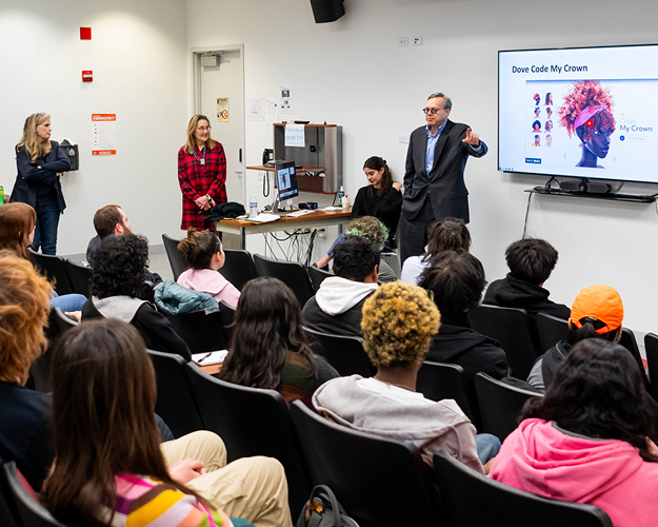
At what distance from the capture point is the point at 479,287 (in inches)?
107

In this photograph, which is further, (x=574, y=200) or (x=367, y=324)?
(x=574, y=200)

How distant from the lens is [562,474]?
4.88 ft

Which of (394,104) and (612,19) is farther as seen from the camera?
(394,104)

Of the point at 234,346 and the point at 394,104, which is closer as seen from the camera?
the point at 234,346

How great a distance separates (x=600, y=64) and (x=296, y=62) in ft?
11.2

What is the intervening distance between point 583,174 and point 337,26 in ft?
10.0

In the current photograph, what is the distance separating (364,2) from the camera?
22.2 ft

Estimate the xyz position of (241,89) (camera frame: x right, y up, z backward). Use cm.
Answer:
(-102, 203, -822)

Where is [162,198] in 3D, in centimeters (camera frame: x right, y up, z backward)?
(-205, 80, -870)

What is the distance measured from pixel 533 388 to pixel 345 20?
5428 millimetres

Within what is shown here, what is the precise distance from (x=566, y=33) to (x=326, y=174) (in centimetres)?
280

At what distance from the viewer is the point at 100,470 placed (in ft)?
4.19

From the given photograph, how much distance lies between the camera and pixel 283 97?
771 centimetres

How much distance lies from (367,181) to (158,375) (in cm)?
482

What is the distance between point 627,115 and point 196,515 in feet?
15.1

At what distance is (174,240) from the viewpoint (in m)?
5.10

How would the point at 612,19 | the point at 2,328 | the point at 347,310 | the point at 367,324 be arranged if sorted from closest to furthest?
the point at 2,328 < the point at 367,324 < the point at 347,310 < the point at 612,19

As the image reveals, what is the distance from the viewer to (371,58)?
6801 millimetres

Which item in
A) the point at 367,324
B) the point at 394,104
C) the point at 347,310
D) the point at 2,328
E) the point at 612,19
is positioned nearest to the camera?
the point at 2,328

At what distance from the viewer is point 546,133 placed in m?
5.47

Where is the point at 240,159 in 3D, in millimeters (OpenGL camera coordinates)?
(-1065, 1249, -8484)

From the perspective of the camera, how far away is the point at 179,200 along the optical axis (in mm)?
8867
